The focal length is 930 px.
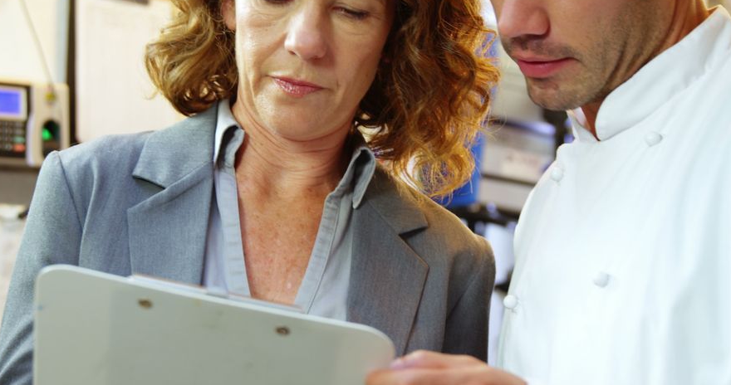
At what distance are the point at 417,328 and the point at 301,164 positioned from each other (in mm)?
324

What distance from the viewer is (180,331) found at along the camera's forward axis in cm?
88

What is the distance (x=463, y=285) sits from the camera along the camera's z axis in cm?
154

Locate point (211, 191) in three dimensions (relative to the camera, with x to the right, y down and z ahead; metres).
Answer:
(-0.23, 0.00, 1.39)

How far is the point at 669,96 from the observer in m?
1.27

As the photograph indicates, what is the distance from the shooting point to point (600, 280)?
3.97 ft

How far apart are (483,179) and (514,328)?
2.95m

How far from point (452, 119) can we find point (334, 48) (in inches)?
15.1

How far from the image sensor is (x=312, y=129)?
142cm

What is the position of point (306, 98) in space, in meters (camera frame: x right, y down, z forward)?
(-0.09, -0.14, 1.39)

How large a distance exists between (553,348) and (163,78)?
785 mm

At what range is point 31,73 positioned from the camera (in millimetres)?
2844

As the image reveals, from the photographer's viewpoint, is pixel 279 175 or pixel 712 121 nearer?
pixel 712 121

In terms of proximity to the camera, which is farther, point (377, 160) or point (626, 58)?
point (377, 160)

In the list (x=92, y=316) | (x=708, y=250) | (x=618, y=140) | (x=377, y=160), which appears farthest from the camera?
(x=377, y=160)

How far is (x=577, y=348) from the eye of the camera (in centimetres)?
121

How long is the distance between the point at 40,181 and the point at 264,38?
0.39m

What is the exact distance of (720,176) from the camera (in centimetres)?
113

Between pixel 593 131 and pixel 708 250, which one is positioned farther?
pixel 593 131

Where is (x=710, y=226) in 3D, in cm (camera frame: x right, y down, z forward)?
(41, 4, 111)

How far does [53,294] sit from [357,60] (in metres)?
0.70

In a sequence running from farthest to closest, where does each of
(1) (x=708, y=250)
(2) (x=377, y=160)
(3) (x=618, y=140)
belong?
1. (2) (x=377, y=160)
2. (3) (x=618, y=140)
3. (1) (x=708, y=250)

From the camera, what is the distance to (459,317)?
153cm
